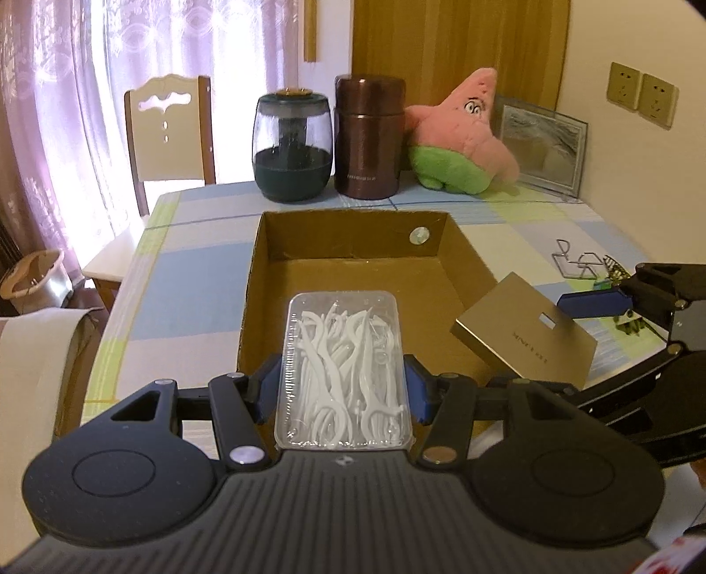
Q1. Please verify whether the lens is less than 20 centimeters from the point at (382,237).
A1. No

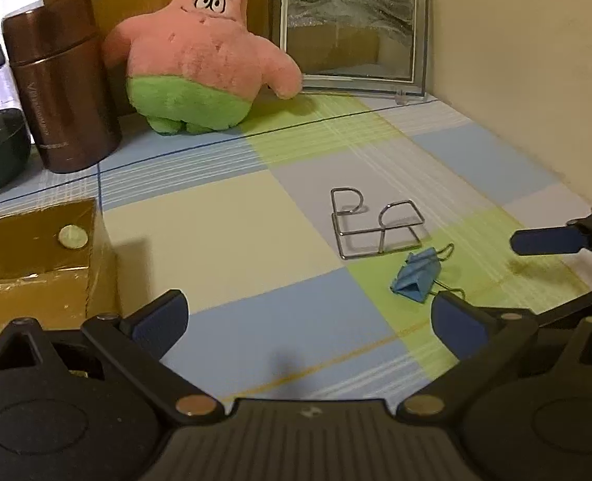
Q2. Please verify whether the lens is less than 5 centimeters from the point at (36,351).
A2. No

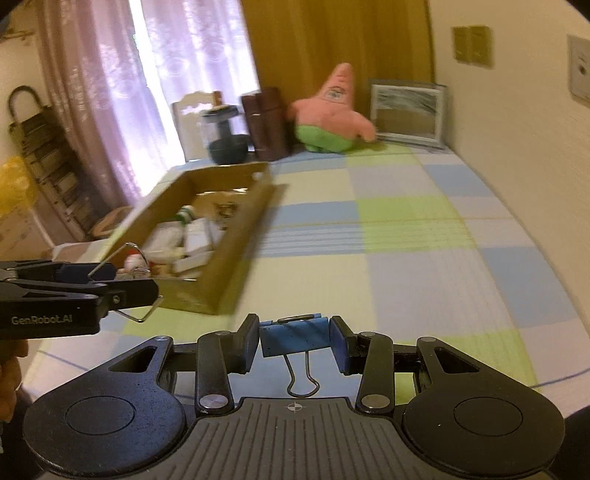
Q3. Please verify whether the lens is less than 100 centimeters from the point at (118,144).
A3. No

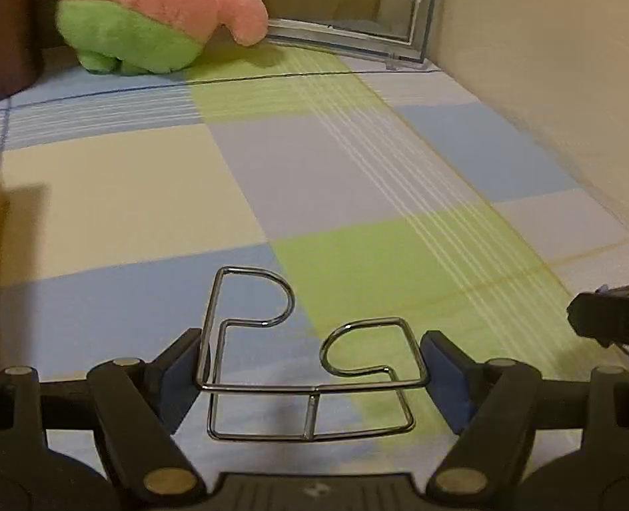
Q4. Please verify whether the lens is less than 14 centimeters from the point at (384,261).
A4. No

